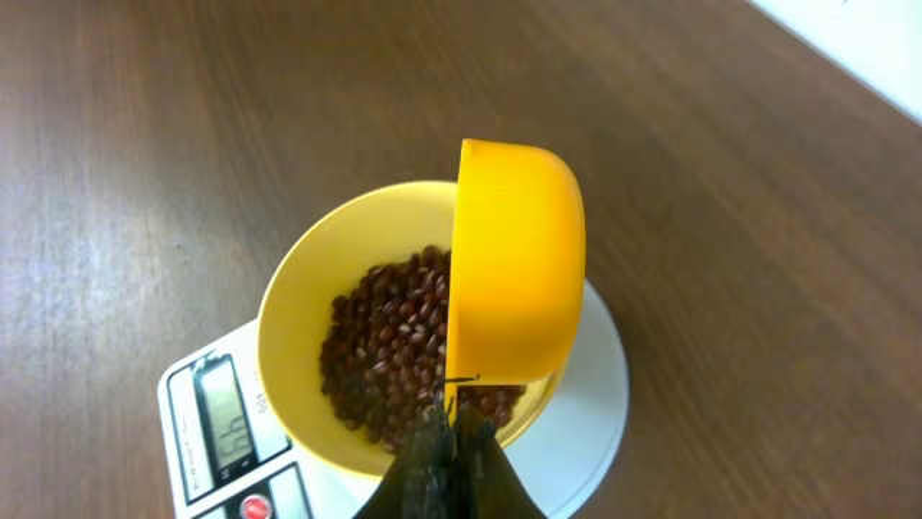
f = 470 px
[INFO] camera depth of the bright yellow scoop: 118 mm
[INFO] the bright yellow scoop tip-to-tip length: 64 mm
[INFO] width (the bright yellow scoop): 34 mm
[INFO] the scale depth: 214 mm
